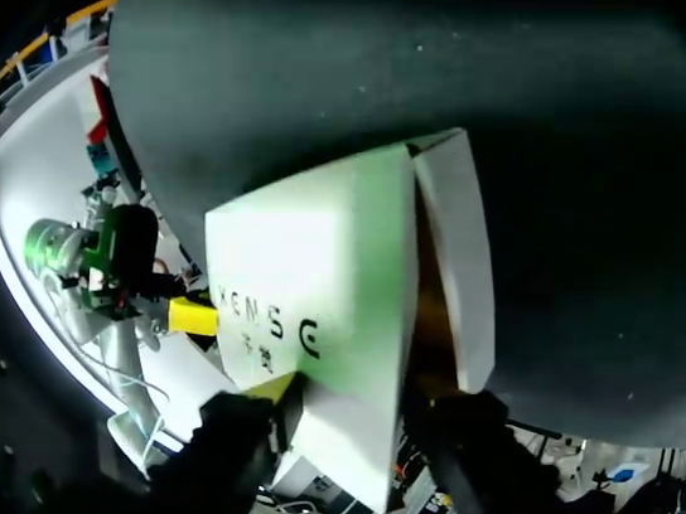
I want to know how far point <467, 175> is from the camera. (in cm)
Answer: About 8.1 centimetres.
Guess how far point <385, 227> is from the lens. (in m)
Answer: About 0.075 metres.
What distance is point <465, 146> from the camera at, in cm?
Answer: About 8.0 centimetres.
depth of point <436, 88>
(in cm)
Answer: About 7.6 centimetres.
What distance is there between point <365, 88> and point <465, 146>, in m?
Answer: About 0.048 metres.
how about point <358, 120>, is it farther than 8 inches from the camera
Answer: No.
